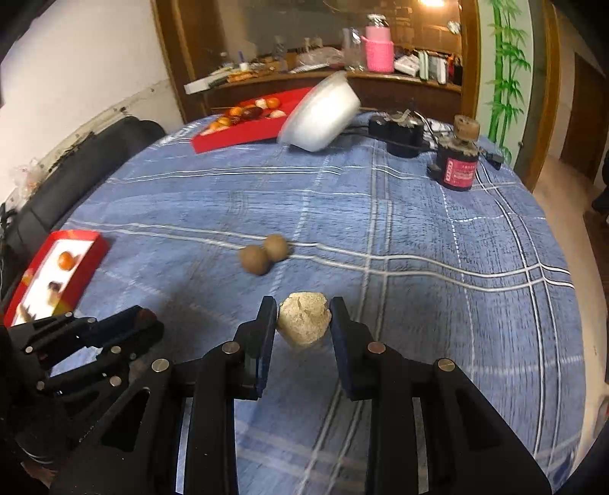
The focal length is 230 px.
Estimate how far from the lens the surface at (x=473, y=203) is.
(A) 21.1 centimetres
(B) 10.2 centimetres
A
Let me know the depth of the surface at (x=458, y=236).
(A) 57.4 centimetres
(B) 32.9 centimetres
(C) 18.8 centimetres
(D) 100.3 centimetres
C
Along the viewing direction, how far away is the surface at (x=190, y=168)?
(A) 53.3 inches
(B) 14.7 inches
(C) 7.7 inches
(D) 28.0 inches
B
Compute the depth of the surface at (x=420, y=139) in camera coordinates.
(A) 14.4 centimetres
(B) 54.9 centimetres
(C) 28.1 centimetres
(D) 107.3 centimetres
C
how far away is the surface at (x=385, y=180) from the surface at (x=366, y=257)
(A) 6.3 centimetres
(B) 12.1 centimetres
B
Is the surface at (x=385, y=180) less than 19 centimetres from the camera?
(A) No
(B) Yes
A
